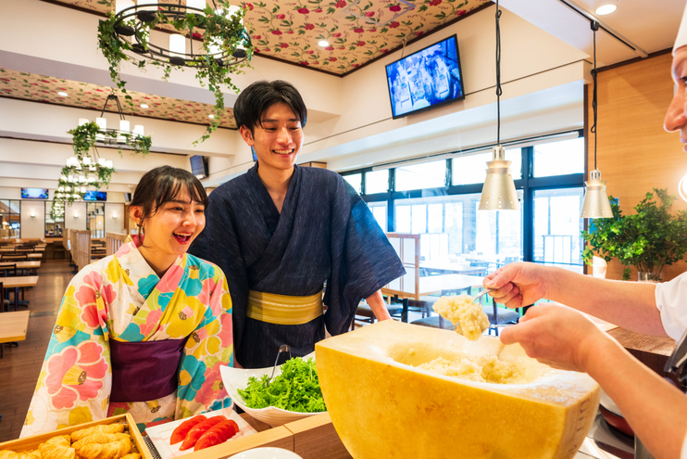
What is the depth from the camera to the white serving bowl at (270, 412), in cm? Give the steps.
Edges: (219, 368), (320, 413)
Physical size across the view ≈ 26.9 cm
Size in the image = sqrt((320 - 219)^2 + (413 - 368)^2) = 111 px
Focal length ≈ 400 px
Depth = focal length * physical size / size in the image = 400 * 26.9 / 111 = 96.9 cm
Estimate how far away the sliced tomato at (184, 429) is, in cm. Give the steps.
Edges: (171, 444), (203, 415)
Physical size across the view ≈ 9.7 cm
Size in the image = sqrt((203 - 171)^2 + (444 - 415)^2) = 43 px
Depth = focal length * physical size / size in the image = 400 * 9.7 / 43 = 90.2 cm
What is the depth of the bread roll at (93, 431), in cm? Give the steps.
Edges: (71, 436), (123, 425)
Physical size across the view ≈ 11.4 cm
Size in the image = sqrt((123 - 71)^2 + (436 - 425)^2) = 53 px
Depth = focal length * physical size / size in the image = 400 * 11.4 / 53 = 86.0 cm
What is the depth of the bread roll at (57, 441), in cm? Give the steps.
Edges: (41, 443), (70, 443)
Physical size across the view ≈ 6.0 cm
Size in the image = 70 - 41 = 29 px
Depth = focal length * physical size / size in the image = 400 * 6.0 / 29 = 82.8 cm
